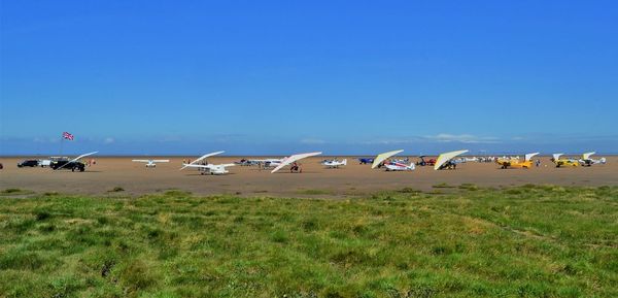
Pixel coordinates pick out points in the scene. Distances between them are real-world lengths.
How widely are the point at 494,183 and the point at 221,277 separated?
4621 centimetres

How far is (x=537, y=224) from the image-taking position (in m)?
18.8

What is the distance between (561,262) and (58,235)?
42.0ft

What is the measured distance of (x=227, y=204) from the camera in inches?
1029

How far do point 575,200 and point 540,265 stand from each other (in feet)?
60.8

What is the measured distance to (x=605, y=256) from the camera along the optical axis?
1324 centimetres

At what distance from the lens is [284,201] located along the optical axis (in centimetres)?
2784

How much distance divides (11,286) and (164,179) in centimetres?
4935

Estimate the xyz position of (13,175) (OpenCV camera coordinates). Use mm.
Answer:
(-35255, 3199, 67375)

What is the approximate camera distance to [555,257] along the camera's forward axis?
523 inches

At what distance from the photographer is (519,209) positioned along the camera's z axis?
23266 millimetres

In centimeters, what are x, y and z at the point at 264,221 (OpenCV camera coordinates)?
(-153, 247, 1931)

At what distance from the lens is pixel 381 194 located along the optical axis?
123 feet

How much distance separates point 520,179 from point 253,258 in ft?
166

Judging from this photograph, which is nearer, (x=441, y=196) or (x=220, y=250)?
(x=220, y=250)

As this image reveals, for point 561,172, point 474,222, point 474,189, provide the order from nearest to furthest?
point 474,222 < point 474,189 < point 561,172

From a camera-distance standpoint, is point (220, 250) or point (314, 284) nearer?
point (314, 284)

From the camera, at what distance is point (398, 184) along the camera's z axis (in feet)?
167

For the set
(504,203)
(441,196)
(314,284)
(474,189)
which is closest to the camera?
(314,284)

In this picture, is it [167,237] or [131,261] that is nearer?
[131,261]

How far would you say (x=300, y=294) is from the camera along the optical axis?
10.0 m

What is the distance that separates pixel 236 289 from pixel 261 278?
0.87 m

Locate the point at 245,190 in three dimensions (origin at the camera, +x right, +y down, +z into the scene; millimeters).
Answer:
(-4795, 3119, 42688)
